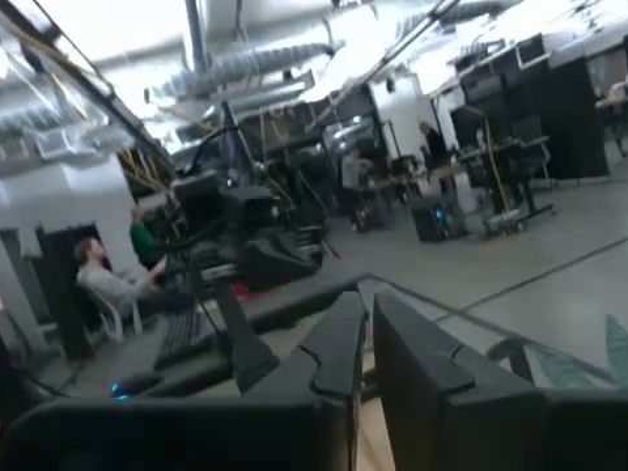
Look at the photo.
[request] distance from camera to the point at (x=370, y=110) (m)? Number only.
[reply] 5.509
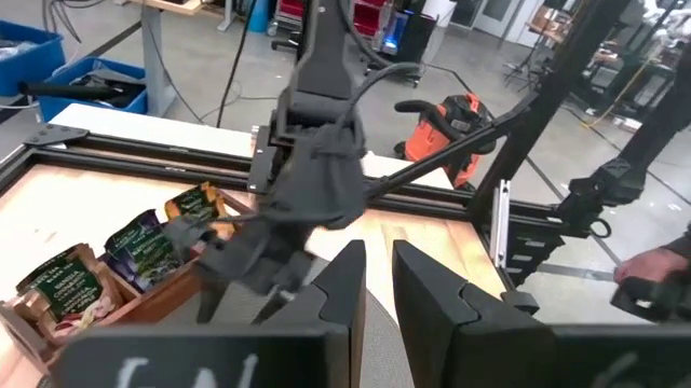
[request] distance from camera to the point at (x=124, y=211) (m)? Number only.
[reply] 0.477
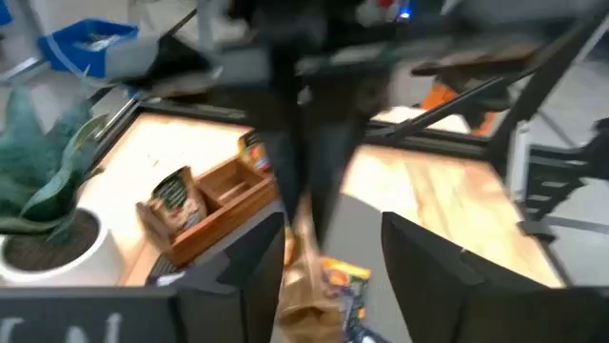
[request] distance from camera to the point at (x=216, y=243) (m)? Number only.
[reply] 0.411
